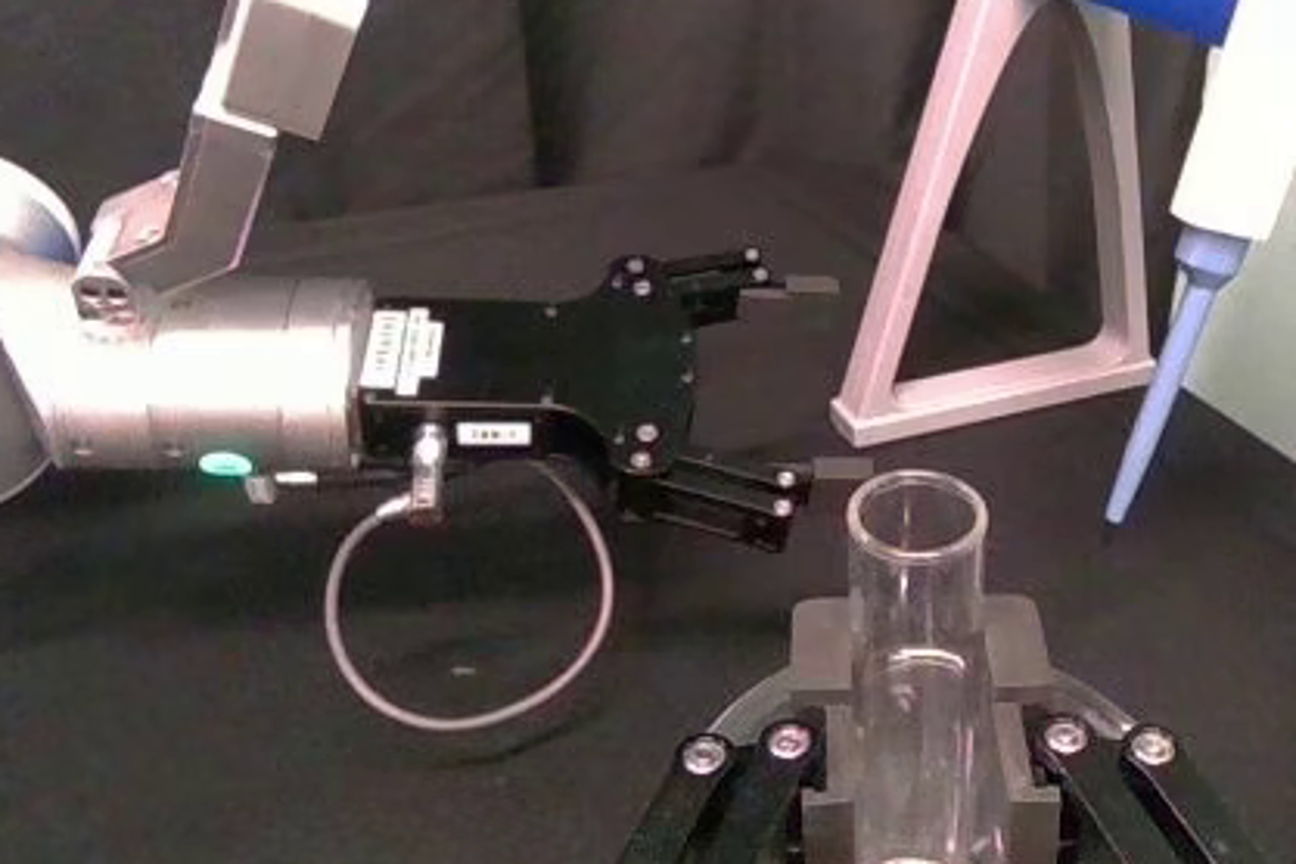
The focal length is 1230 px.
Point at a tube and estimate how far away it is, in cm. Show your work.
Pixel: (918, 526)
Endpoints: (851, 680), (985, 677)
Size in the image = sqrt((985 - 851)^2 + (680 - 677)^2) = 134 px
Real size ≈ 1.6 cm
Distance = focal length * real size / size in the image = 1230 * 1.6 / 134 = 14.7 cm
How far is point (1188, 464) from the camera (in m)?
0.547
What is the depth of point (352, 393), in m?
0.345
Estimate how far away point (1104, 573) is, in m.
0.478
